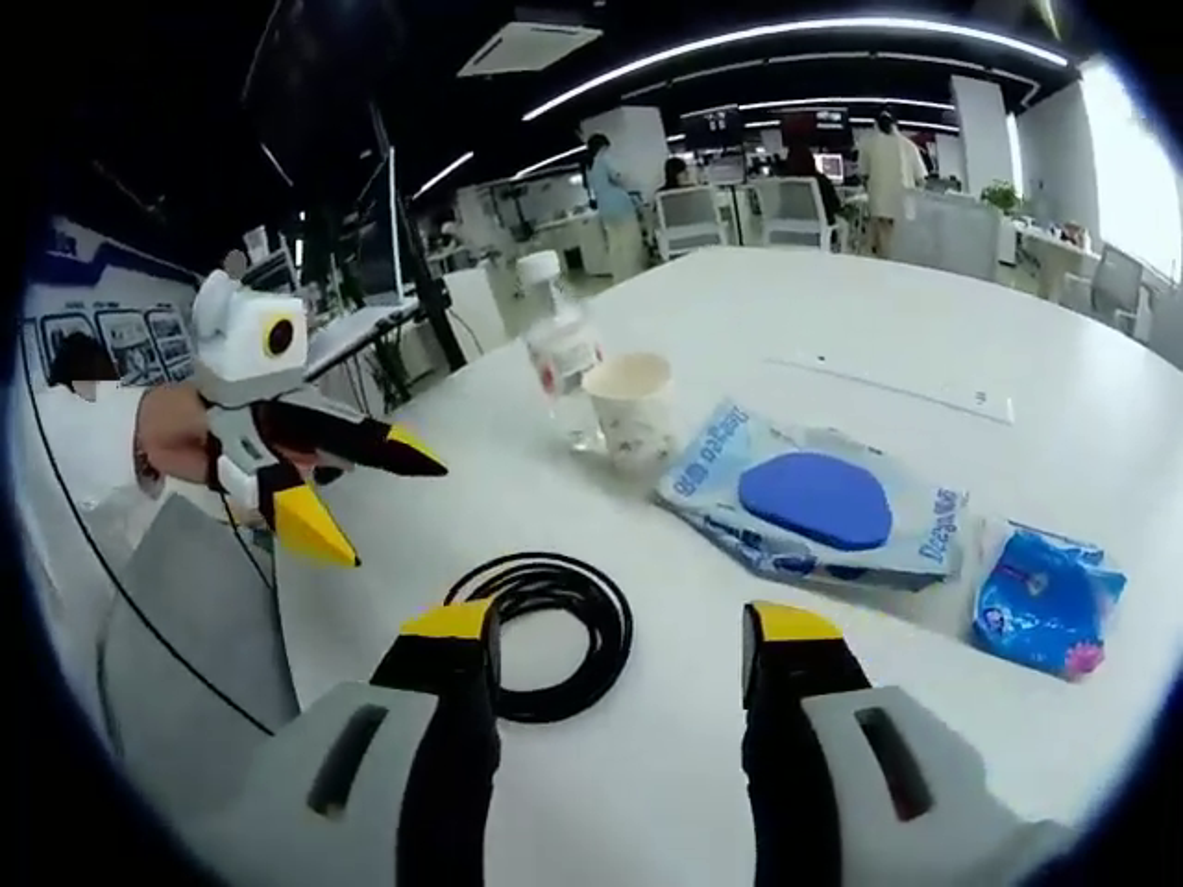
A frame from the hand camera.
> real length of the cup? (in inches) Round it.
4 in
> Would you mind estimating how wide the cup is? (in inches) Round it.
2 in
> How far is it from the bottle at 564,350 over to the cup at 638,442? (in inches) Round it.
4 in
> ok so the white strip at 466,157 and the cup, which one is further away from the camera in this shot
The white strip
